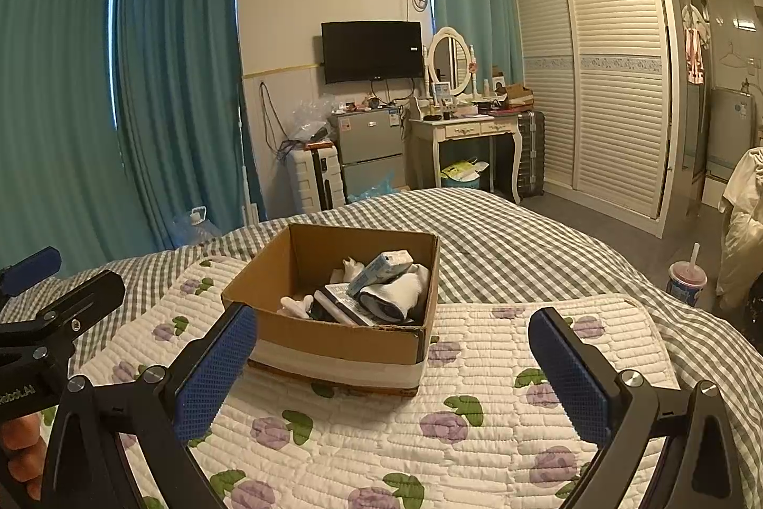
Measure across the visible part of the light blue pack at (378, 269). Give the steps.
True size ≈ 8.3 cm
Opposite edges: (348, 285), (409, 254)
Apparent size = √((409 − 348)² + (285 − 254)²) = 68 px
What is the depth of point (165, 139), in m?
1.79
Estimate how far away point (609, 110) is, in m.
1.85
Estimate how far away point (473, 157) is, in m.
2.53
